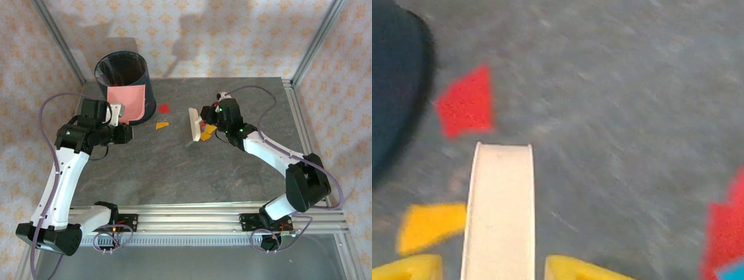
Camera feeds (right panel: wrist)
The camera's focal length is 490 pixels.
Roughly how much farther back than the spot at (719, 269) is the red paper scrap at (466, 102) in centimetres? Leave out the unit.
13.1

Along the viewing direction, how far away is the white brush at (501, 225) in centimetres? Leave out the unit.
15.1

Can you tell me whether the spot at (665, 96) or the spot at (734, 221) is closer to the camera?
spot at (734, 221)

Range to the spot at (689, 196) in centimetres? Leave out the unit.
28.7

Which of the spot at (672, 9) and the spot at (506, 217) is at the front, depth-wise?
spot at (506, 217)

